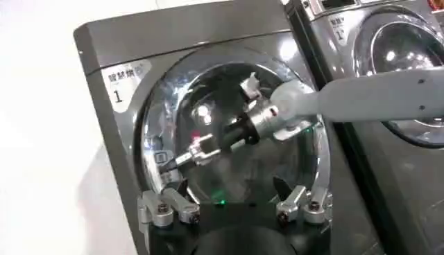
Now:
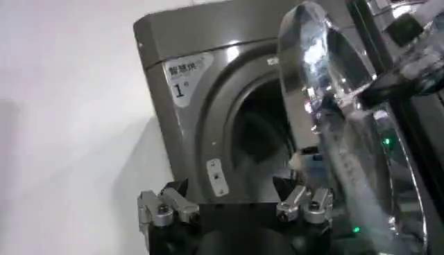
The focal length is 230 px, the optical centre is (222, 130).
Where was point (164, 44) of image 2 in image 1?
[102, 52]
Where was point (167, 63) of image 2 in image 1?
[106, 70]
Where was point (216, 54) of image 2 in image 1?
[154, 61]
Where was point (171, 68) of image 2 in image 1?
[109, 76]
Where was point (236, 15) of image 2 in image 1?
[175, 22]
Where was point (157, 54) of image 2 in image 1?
[97, 61]
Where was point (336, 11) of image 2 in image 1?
[274, 17]
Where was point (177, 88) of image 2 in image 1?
[116, 94]
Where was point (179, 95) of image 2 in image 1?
[118, 101]
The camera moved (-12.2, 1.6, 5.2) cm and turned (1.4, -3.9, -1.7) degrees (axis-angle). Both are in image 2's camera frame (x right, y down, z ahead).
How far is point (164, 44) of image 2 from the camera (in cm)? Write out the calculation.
Same point in image 1: (102, 52)
Lens distortion: small
With the camera's turn undone = (102, 52) rotated by (-1.4, 3.9, 1.7) degrees = (124, 57)
Shift in x = 124 − 164 = -40 px
Pixels from centre = 124 − 222 = -98 px
Depth = (focal length × move right − pixels from centre × move ahead) / shift = (230 × (-12.2) − (-98) × 5.2) / (-40) = (-2806 − (-509.6)) / (-40) = -2296.4 / (-40) = 57.4 cm
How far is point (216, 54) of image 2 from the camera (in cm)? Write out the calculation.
Same point in image 1: (154, 61)
Lens distortion: small
With the camera's turn undone = (154, 61) rotated by (-1.4, 3.9, 1.7) degrees = (173, 67)
Shift in x = 173 − 216 = -43 px
Pixels from centre = 173 − 222 = -49 px
Depth = (focal length × move right − pixels from centre × move ahead) / shift = (230 × (-12.2) − (-49) × 5.2) / (-43) = (-2806 − (-254.8)) / (-43) = -2551.2 / (-43) = 59.3 cm
